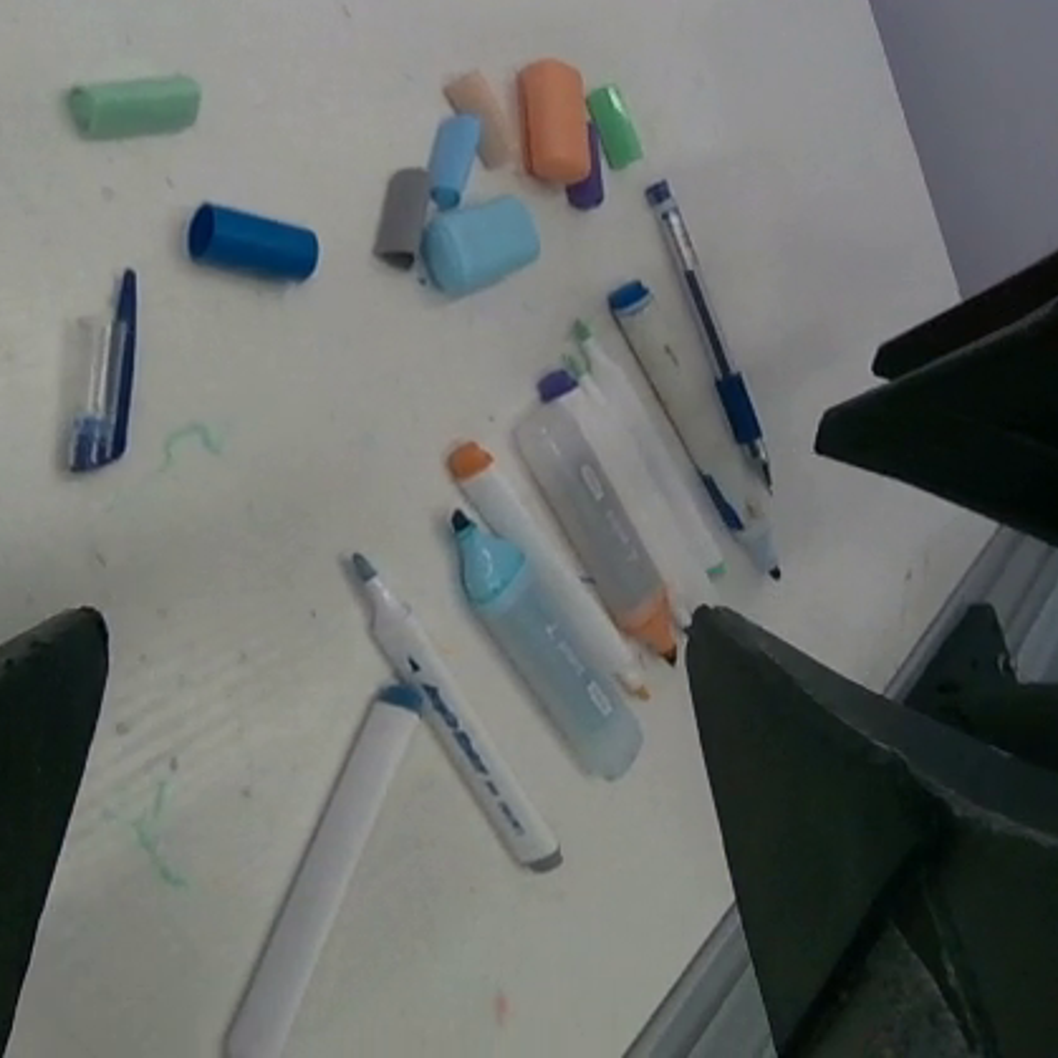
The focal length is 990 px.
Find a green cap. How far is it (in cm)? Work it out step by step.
Location: (622, 147)
Opposite edges: (600, 86), (628, 165)
Size in the image = sqrt((628 - 600)**2 + (165 - 86)**2) = 84 px
Physical size ~ 3.2 cm
Distance = focal length * physical size / size in the image = 990 * 3.2 / 84 = 37.7 cm
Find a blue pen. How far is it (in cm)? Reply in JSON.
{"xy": [728, 382], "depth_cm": 40.4}
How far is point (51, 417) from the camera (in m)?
0.22
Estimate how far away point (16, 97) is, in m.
0.22
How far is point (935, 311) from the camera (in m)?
0.60
